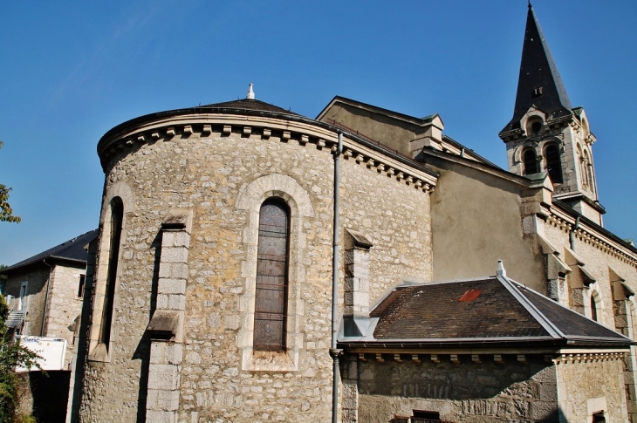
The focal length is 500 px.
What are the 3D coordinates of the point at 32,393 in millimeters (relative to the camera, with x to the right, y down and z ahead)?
(-8871, 5661, 15484)

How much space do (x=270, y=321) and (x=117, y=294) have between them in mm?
3391

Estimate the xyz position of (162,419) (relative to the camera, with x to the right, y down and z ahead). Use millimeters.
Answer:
(-2898, 3864, 9281)

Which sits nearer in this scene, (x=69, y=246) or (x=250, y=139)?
(x=250, y=139)

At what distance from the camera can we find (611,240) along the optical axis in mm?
19422

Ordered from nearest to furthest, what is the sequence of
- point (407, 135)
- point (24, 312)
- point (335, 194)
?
point (335, 194) < point (407, 135) < point (24, 312)

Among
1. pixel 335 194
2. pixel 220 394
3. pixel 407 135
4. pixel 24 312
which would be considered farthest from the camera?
pixel 24 312

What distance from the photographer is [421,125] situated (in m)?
15.2

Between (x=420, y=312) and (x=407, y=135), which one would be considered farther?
(x=407, y=135)

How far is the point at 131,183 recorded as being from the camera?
11.3m

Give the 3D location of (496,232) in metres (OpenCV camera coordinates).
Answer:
(4.76, 0.56, 13.38)

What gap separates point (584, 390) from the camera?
29.1 ft

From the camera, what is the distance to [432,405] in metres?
9.21

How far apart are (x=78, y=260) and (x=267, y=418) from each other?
17.6m

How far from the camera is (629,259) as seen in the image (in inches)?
857

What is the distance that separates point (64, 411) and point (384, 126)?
44.6 feet

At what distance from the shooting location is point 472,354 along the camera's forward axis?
8.71m

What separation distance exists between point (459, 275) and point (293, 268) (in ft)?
17.3

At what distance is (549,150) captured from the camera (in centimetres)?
2808

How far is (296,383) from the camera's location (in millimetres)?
10148

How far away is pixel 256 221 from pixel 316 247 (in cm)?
147

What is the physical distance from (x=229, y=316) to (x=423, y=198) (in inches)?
273
